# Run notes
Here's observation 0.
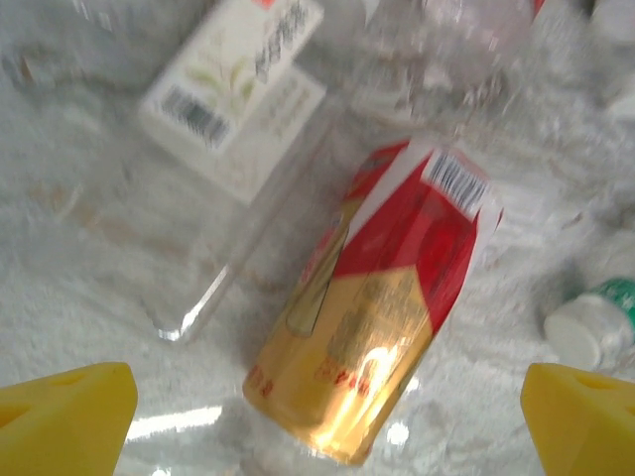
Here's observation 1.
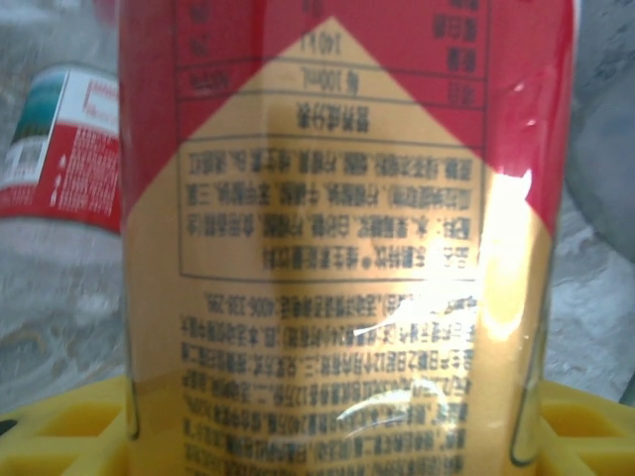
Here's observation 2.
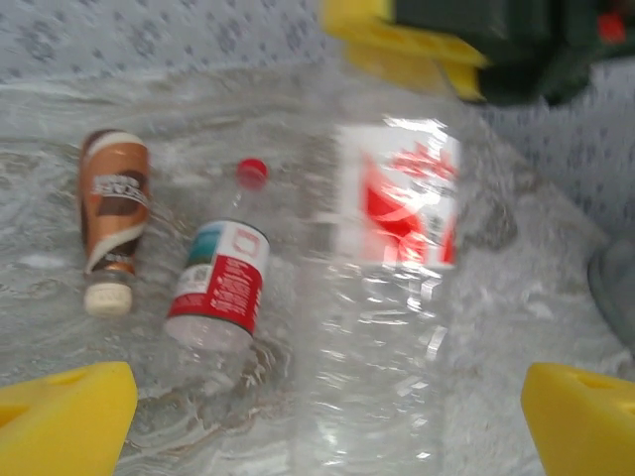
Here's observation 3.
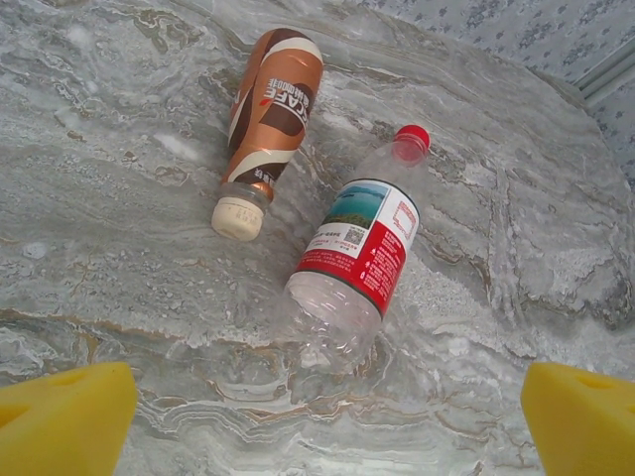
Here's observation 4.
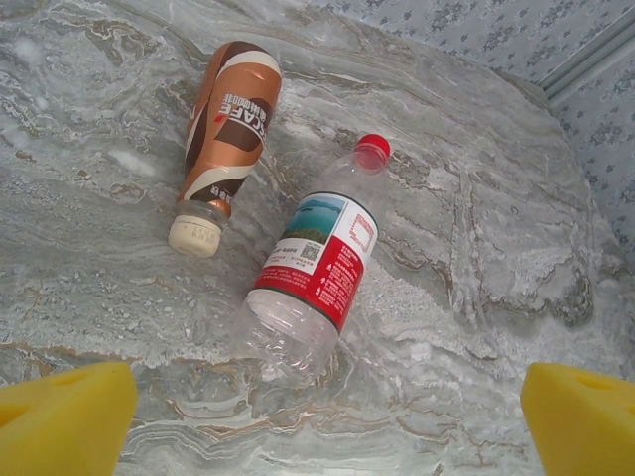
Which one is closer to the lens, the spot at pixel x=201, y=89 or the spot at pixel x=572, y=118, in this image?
the spot at pixel x=201, y=89
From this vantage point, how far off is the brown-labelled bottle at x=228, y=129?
10.5 inches
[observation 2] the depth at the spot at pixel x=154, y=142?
17.3 inches
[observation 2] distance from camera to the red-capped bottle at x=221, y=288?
11.3 inches
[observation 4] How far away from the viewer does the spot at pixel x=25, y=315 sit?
8.5 inches
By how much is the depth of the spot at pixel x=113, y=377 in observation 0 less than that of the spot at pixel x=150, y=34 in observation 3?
9.1 inches
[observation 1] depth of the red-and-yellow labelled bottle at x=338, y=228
1.8 inches
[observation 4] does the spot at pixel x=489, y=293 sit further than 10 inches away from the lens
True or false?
true
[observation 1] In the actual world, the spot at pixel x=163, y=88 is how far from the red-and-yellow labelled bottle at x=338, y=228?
1.0 inches
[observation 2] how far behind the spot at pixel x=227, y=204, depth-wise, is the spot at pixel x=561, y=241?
4.6 inches
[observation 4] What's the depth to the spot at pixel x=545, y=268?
18.5 inches
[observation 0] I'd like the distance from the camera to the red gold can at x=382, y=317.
6.2 inches
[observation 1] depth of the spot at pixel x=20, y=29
10.5 inches
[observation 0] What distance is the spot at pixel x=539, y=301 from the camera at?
10.6 inches
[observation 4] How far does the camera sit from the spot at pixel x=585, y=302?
18.9 inches
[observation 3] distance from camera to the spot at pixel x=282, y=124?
10.6 inches
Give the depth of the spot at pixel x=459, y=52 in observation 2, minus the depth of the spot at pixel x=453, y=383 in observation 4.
-8.0 inches
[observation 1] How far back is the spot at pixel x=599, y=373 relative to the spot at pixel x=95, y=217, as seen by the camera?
5.9 inches
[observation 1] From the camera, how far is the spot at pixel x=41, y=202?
6.8 inches
